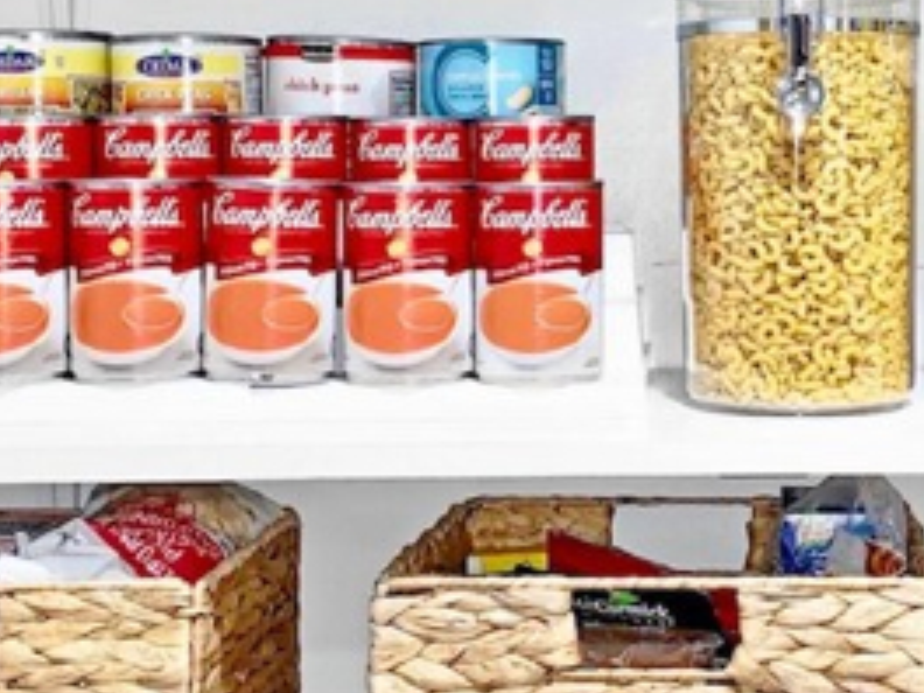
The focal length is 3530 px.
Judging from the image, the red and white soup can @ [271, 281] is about 0.3 ft long.
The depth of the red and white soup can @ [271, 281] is 5.8 ft.
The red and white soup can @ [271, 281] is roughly 0.2 ft across.
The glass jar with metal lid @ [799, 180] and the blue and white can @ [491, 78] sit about 0.6 ft from each other.
